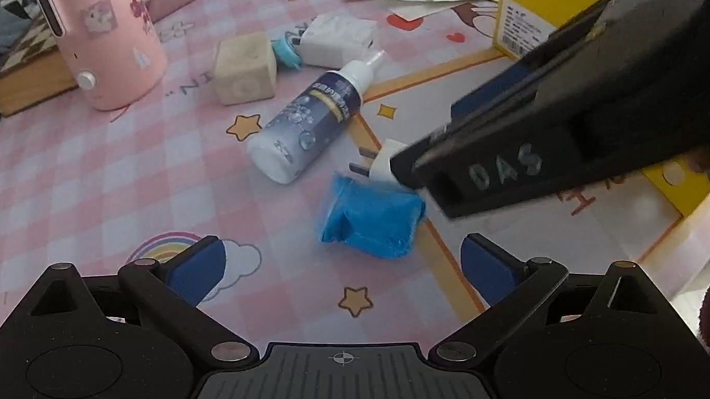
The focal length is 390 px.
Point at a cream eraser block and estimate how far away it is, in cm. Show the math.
Location: (244, 66)
Edges: (213, 74), (276, 63)
Size in the image = √((276 - 213)² + (74 - 63)²) = 64 px
True size ≈ 4.6 cm
Depth = focal length × true size / size in the image = 390 × 4.6 / 64 = 28.0 cm
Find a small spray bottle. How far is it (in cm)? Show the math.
Location: (313, 119)
Edges: (304, 91), (340, 131)
Size in the image = √((340 - 304)² + (131 - 91)²) = 54 px
True size ≈ 3.3 cm
Depth = focal length × true size / size in the image = 390 × 3.3 / 54 = 23.8 cm
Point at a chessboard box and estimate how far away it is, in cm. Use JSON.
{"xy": [33, 75], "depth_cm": 29.1}
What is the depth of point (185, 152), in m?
0.25
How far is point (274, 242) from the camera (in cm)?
20.0
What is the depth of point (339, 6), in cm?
36.4
